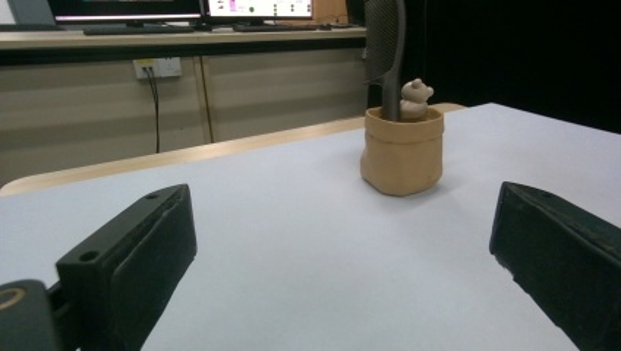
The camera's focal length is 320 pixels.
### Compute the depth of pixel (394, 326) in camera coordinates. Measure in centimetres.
approx. 19.0 cm

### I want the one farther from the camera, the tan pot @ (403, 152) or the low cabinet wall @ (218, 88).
the low cabinet wall

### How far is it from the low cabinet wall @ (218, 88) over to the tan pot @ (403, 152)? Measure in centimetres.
approx. 128.4 cm

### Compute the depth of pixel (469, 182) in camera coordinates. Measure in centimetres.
approx. 35.0 cm

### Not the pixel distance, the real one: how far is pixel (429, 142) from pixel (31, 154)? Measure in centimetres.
approx. 140.3 cm

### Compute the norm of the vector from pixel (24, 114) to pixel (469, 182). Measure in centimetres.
approx. 139.3 cm

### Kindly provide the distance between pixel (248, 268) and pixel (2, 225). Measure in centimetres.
approx. 22.3 cm

